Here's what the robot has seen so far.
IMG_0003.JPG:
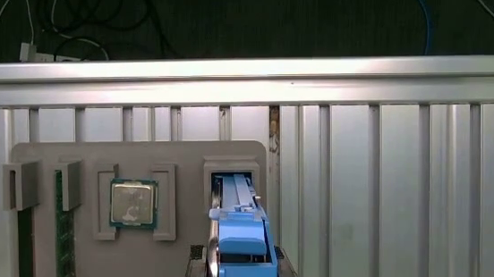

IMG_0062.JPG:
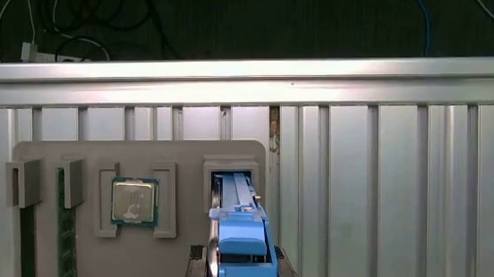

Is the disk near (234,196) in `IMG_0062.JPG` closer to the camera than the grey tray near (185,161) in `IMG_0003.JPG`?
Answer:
yes
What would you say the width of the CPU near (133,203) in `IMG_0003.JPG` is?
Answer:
approximately 1.4 inches
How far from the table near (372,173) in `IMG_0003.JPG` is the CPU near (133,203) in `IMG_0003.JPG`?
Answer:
approximately 7.5 inches
